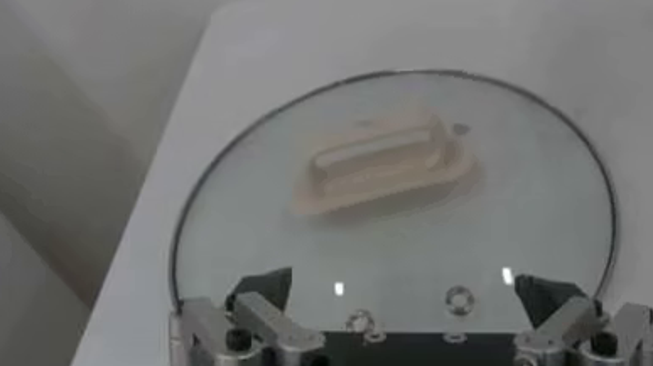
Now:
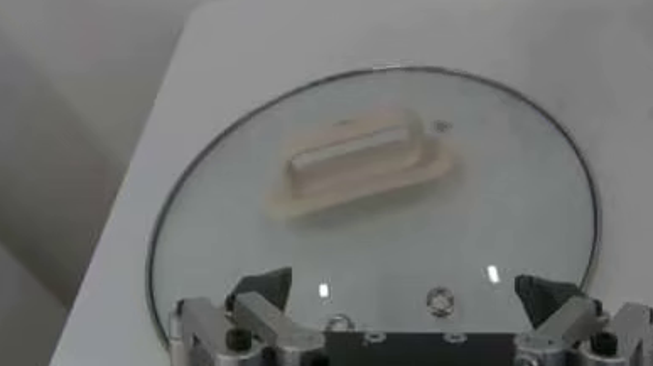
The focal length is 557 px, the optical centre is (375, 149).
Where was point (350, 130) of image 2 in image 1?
[372, 131]
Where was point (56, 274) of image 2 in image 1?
[76, 269]
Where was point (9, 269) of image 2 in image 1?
[31, 262]
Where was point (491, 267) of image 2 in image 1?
[506, 269]
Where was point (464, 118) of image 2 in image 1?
[483, 122]
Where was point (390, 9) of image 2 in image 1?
[410, 13]
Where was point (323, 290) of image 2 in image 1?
[338, 289]
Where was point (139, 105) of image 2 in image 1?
[160, 104]
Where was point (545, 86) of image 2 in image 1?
[564, 91]
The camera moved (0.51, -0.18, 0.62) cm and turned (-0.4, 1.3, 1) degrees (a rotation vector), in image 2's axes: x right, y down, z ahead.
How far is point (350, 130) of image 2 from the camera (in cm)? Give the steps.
Match in image 1: (372, 131)
Lens distortion: small
Without the rotation = (372, 131) rotated by (0.4, -1.3, -1) degrees = (359, 127)
Shift in x = 359 - 350 = 9 px, too small to triangulate
Depth by eye ≈ 30.9 cm
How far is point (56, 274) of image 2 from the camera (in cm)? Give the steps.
Match in image 1: (76, 269)
Lens distortion: small
Without the rotation = (76, 269) rotated by (0.4, -1.3, -1) degrees = (62, 272)
Shift in x = 62 - 56 = 6 px, too small to triangulate
Depth by eye ≈ 89.6 cm
